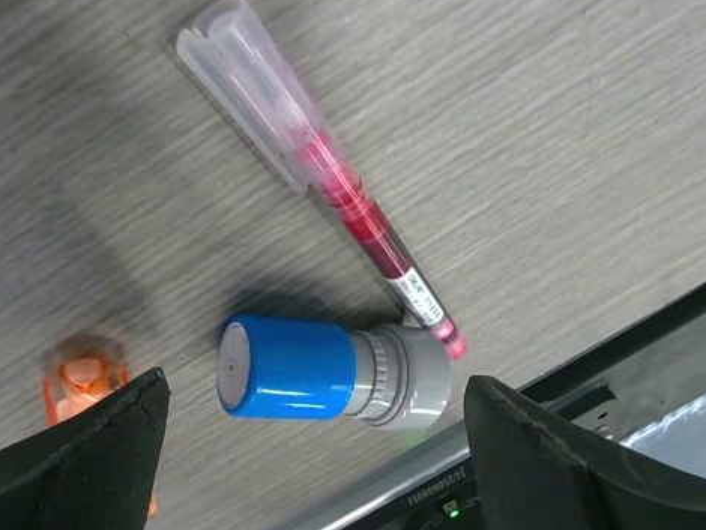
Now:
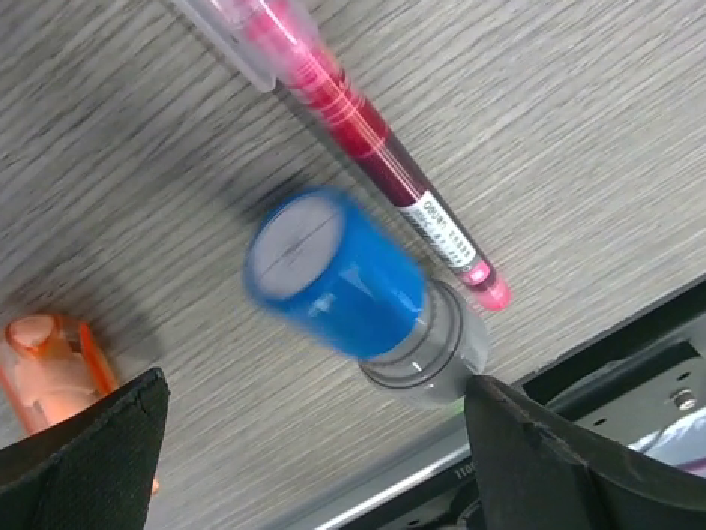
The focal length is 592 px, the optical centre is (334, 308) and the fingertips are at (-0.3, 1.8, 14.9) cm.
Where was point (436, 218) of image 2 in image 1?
[416, 287]
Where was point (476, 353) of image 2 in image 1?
[436, 392]
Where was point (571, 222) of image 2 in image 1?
[516, 290]
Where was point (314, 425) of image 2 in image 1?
[293, 455]
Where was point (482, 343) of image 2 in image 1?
[444, 383]
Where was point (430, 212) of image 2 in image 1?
[412, 283]
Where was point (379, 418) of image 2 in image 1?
[349, 448]
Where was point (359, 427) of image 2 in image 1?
[331, 457]
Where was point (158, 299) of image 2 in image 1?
[184, 345]
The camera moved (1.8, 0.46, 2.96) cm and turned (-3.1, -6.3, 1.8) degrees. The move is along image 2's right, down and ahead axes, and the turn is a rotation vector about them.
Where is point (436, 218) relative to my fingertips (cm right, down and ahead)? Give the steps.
In image 1: (416, 287)
Lens distortion: small
Corrected for the turn = (416, 287) rotated by (3.1, 6.3, -1.8) degrees = (483, 250)
Disparity in x = 483 − 436 = 47 px
Pixels from centre = 483 − 334 = 149 px
Depth = (focal length × move right − pixels from centre × move ahead) ÷ disparity = (592 × 1.8 − 149 × 2.96) ÷ 47 = (1065.6 − 441.04) ÷ 47 = 624.56 ÷ 47 = 13.3 cm
Right of the camera = (x − centre x) × depth ÷ focal length = (436 − 334) × 13.3 ÷ 592 = 2.3 cm
Down from the camera = (y − centre y) × depth ÷ focal length = (218 − 308) × 13.3 ÷ 592 = -2.0 cm
Offset = (right, down, depth) − fingertips = (2.3, -2.0, 13.3) − (-0.3, 1.8, 14.9) = (2.6, -3.8, -1.6) cm
Is that point where the fingertips would close? no
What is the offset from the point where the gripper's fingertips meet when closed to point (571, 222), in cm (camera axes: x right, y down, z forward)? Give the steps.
In image 1: (516, 290)
Lens distortion: small
Corrected for the turn = (516, 290) rotated by (3.1, 6.3, -1.8) degrees = (590, 249)
Disparity in y = 249 − 222 = 27 px
Pixels from centre = 249 − 308 = -59 px
Depth = (focal length × move down − pixels from centre × move ahead) ÷ disparity = (592 × 0.46 − (-59) × 2.96) ÷ 27 = (272.32 − (-174.64)) ÷ 27 = 446.96 ÷ 27 = 16.6 cm
Right of the camera = (x − centre x) × depth ÷ focal length = (571 − 334) × 16.6 ÷ 592 = 6.6 cm
Down from the camera = (y − centre y) × depth ÷ focal length = (222 − 308) × 16.6 ÷ 592 = -2.4 cm
Offset = (right, down, depth) − fingertips = (6.6, -2.4, 16.6) − (-0.3, 1.8, 14.9) = (6.9, -4.2, 1.7) cm
Is that point where the fingertips would close? no
